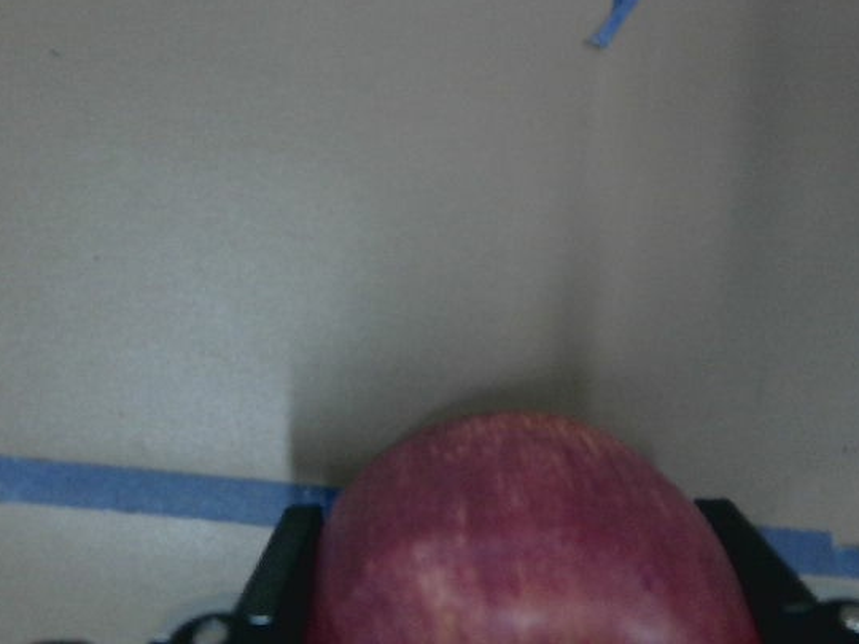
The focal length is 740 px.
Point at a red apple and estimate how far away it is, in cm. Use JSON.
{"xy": [498, 528], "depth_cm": 11.6}
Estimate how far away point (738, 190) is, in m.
0.149
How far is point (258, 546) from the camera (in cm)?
15.8
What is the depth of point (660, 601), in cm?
11.1
